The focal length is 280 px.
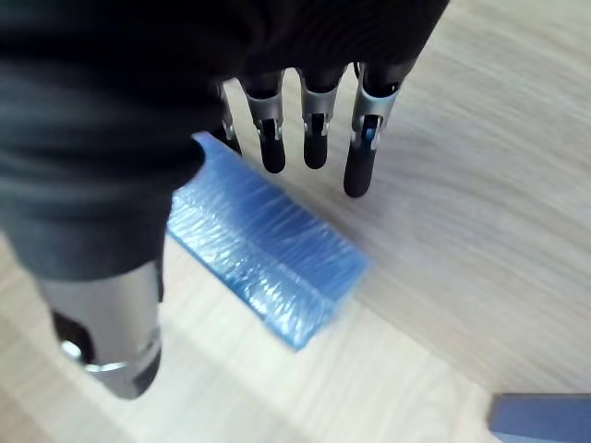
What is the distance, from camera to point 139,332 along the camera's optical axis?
2.73 inches

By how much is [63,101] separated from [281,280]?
9.7 cm

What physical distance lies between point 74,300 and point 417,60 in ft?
0.434

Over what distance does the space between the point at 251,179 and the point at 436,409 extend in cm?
30.4

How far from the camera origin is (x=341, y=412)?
28.1 centimetres

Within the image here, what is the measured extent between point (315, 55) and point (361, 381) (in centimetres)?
30.9

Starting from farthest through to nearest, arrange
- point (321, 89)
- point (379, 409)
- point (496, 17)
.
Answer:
point (379, 409) → point (321, 89) → point (496, 17)

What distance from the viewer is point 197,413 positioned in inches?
11.21

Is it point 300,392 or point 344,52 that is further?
point 300,392

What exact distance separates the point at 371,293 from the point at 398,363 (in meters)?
0.085

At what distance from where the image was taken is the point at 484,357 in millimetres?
245

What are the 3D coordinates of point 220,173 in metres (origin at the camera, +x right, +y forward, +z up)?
(-0.033, 0.139, 0.029)

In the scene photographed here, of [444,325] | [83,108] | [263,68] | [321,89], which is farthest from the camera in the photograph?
[444,325]

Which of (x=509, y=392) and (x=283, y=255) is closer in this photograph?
(x=283, y=255)

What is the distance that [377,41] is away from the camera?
0.203 feet

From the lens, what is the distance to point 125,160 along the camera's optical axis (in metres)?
0.046

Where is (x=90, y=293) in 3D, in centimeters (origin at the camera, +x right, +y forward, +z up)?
(-4.1, 5.7, -1.3)

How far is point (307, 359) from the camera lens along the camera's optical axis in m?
0.297

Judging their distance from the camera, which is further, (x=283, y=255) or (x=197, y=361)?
(x=197, y=361)

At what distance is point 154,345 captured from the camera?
77 millimetres

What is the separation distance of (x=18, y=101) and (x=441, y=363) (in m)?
0.369

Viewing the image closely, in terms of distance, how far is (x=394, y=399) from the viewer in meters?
0.285

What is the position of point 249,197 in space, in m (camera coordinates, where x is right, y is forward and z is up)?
(-0.018, 0.136, 0.017)
